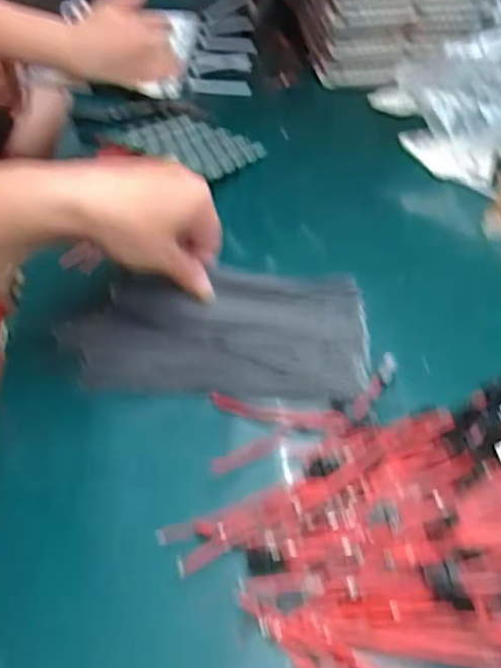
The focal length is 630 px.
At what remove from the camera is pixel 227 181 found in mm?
581

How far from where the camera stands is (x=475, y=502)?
31.2 centimetres

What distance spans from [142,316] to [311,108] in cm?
41.8

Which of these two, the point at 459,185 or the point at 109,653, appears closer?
the point at 109,653

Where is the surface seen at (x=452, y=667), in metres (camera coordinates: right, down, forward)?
(0.089, 0.147, 0.274)

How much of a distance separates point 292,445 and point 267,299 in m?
0.12

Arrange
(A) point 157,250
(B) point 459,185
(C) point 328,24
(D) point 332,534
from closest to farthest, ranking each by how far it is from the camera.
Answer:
(D) point 332,534, (A) point 157,250, (B) point 459,185, (C) point 328,24

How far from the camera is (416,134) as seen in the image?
0.68 metres

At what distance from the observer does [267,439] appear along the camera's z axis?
0.37 meters

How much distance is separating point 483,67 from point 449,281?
23.4 centimetres

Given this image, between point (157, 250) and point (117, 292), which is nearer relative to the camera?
point (157, 250)

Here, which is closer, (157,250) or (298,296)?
(157,250)

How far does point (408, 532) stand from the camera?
12.11 inches

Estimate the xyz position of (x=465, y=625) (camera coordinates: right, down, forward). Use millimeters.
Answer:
(98, 133, 283)

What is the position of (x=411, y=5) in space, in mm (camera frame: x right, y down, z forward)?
(187, -383, 734)

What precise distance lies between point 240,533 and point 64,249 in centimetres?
24.7

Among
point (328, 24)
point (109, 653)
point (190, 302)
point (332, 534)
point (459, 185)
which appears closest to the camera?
point (109, 653)

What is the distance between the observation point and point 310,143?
68.4 cm

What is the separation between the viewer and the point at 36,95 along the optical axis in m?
0.77

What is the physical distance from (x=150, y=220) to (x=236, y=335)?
0.10 meters

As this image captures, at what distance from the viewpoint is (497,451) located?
1.050ft

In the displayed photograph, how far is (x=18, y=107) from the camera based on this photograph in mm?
791

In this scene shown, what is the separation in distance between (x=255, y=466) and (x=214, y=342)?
97 mm
